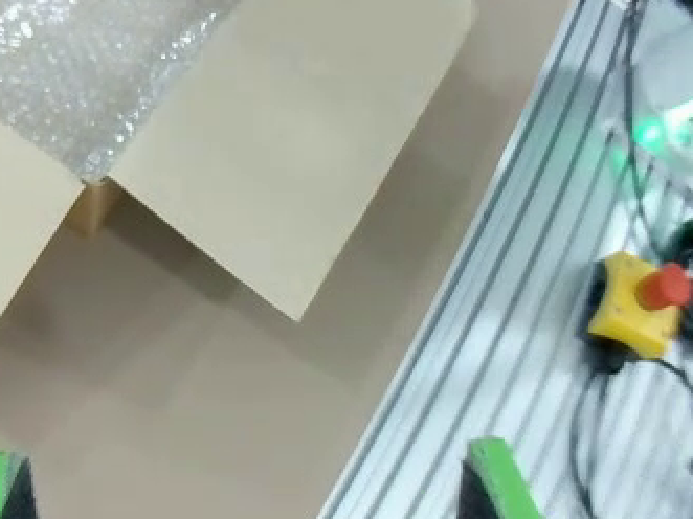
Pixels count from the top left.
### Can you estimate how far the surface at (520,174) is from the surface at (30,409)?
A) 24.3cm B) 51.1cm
B

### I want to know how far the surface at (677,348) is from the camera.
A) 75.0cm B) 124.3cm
A

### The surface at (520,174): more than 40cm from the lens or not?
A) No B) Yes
B

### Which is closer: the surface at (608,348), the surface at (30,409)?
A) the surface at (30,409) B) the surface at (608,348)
A

